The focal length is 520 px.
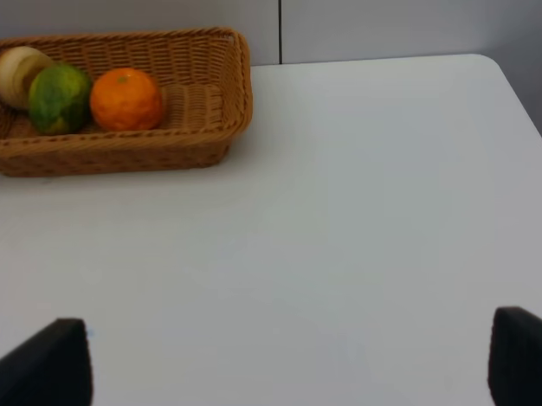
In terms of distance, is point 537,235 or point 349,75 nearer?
point 537,235

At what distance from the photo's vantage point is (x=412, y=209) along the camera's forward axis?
1.636 ft

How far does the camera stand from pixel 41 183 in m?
0.539

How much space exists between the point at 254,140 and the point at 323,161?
8.1 centimetres

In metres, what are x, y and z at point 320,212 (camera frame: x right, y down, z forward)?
(0.048, 0.009, 0.499)

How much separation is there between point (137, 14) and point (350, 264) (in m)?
0.389

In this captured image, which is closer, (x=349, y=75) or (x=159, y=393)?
(x=159, y=393)

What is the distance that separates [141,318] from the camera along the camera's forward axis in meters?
0.427

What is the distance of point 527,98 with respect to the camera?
0.734 m

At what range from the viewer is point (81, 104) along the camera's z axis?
0.549 m

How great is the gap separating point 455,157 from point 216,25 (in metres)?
0.317

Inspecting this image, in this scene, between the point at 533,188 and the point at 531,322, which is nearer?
the point at 531,322

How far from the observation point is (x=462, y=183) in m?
0.519

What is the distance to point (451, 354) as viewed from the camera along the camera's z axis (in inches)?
15.62

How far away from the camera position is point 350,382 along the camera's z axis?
1.262ft

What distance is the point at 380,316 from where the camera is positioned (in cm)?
42.1

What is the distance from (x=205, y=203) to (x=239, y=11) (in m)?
0.249

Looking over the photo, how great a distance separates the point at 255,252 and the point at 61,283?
0.556 feet

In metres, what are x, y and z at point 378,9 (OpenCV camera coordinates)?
(0.128, -0.228, 0.624)

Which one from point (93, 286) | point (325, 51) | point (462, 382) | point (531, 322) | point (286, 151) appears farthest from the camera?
point (325, 51)

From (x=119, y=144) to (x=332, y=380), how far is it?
0.276 metres

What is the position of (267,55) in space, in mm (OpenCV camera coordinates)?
(-5, -186, 664)

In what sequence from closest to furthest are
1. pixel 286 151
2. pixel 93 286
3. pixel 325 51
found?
pixel 93 286
pixel 286 151
pixel 325 51
